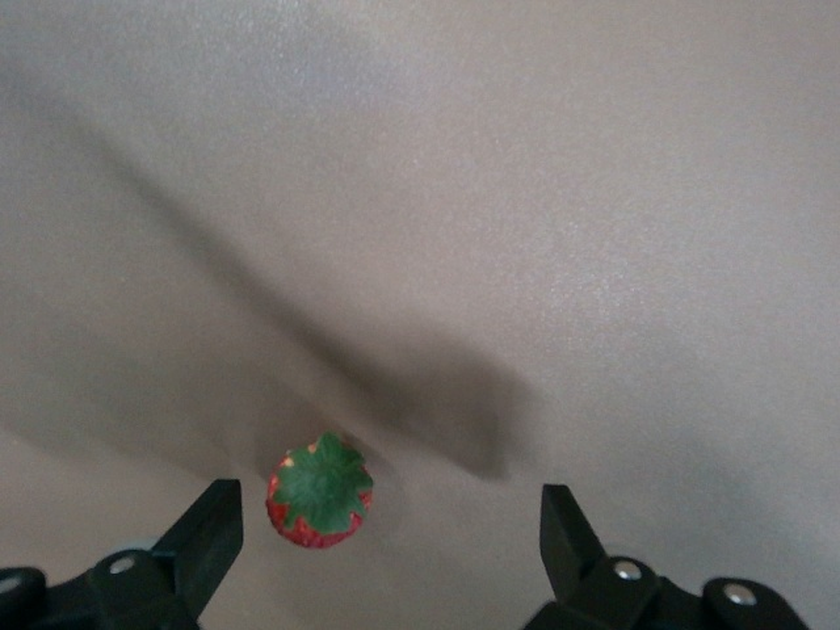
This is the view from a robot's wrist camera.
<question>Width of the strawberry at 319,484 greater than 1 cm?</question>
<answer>Yes</answer>
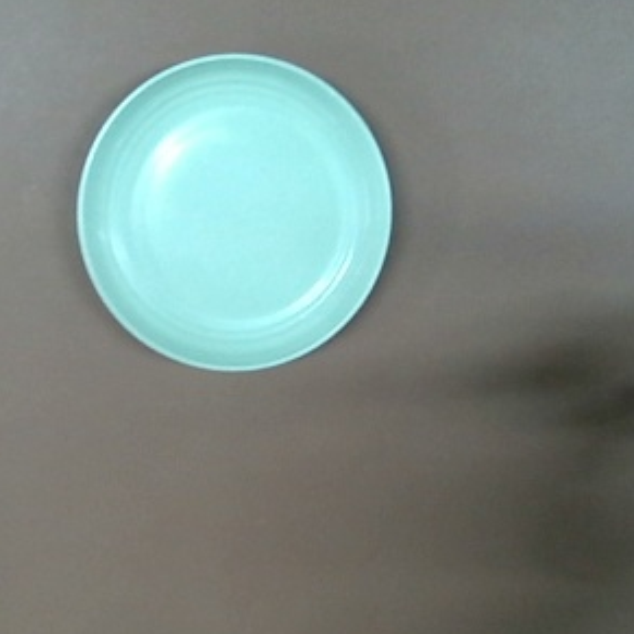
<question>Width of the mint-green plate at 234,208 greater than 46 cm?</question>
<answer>No</answer>
